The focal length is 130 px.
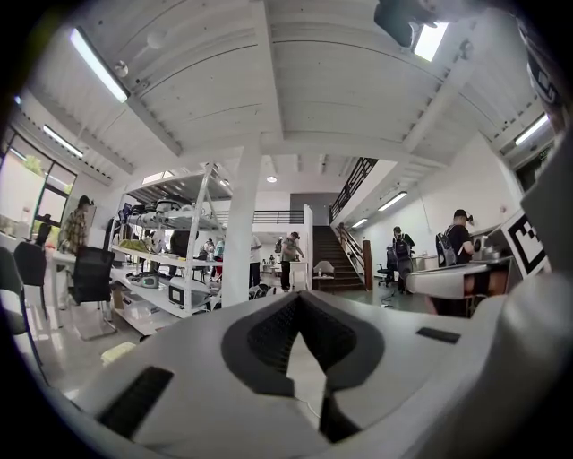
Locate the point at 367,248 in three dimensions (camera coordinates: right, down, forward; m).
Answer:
(1.798, 0.525, 2.999)

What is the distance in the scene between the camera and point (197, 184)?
118.5 cm

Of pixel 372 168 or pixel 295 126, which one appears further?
pixel 372 168

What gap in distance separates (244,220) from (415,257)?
314.0 centimetres

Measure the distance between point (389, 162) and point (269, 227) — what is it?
17.575 ft

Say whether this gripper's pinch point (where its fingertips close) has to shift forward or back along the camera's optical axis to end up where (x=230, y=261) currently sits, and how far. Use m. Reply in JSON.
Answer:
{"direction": "forward", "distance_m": 1.138}

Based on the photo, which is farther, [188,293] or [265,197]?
[265,197]

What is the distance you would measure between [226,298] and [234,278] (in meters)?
0.228

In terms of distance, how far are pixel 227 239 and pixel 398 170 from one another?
2.873m

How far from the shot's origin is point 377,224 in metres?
4.139

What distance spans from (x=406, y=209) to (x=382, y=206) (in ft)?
2.107

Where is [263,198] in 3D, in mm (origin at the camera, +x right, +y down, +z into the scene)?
(-1485, -1449, 6683)

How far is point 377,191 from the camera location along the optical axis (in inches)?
109.73

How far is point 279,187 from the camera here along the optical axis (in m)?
6.697

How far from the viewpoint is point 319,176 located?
673.0 cm

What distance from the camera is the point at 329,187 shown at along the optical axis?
6.616 meters

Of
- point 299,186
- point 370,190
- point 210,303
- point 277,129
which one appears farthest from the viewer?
point 299,186

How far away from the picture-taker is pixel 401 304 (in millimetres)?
1573

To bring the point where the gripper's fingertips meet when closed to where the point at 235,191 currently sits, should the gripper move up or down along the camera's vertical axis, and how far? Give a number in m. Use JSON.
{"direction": "up", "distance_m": 0.458}

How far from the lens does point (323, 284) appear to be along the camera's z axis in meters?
2.853

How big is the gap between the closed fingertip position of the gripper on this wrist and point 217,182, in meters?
1.421

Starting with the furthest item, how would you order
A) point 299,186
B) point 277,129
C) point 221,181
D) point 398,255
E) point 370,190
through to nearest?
point 299,186, point 370,190, point 398,255, point 277,129, point 221,181

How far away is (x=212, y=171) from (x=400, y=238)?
3.120m

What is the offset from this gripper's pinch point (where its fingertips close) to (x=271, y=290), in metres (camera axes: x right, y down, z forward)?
(-0.269, 0.734, 1.450)

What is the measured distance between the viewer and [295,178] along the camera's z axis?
672.8 centimetres

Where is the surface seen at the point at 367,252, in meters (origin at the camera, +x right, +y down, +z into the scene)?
(1.792, 0.610, 2.982)

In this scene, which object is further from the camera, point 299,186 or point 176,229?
point 299,186
